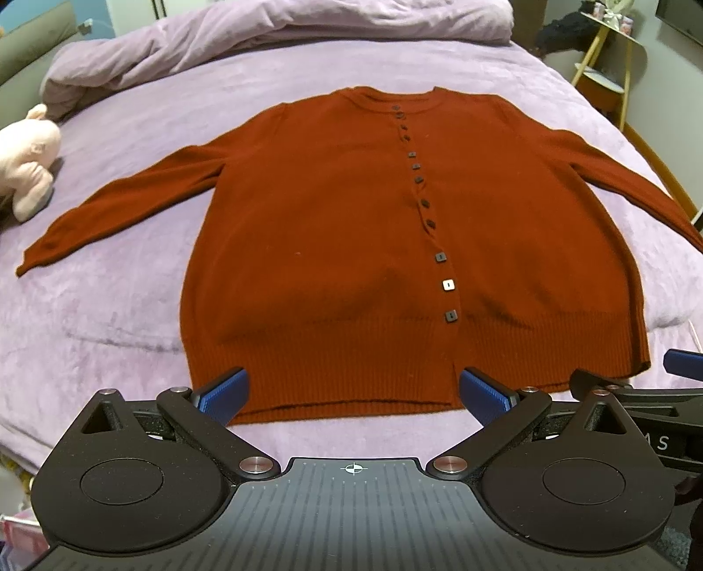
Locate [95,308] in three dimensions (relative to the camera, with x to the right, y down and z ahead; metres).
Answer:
(-0.285, 0.022, 0.287)

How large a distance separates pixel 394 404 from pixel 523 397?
16.4cm

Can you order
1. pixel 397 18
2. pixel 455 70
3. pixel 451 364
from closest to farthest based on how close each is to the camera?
1. pixel 451 364
2. pixel 455 70
3. pixel 397 18

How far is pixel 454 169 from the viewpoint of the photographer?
372 millimetres

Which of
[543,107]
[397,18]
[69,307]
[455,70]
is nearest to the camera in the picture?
[69,307]

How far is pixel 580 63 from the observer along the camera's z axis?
126.5 cm

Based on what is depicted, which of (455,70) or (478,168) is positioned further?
(455,70)

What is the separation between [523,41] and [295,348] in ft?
10.252

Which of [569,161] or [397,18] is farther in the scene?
[397,18]

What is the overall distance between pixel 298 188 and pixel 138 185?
247 millimetres

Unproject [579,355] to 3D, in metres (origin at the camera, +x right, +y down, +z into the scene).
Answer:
(0.212, 0.061, 0.244)

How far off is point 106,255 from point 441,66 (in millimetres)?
727

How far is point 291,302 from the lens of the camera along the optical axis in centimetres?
27.1

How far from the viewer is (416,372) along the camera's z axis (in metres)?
0.249

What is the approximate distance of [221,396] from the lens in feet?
0.345

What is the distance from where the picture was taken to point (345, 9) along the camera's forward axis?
0.635 m

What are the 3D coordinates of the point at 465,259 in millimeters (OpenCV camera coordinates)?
(110, -28, 297)

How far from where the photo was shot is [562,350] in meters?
0.248

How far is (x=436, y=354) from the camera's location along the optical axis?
0.837 feet

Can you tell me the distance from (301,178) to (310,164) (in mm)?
29

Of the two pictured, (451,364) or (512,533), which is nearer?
(512,533)

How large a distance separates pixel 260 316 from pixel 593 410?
0.245m

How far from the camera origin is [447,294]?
278 mm
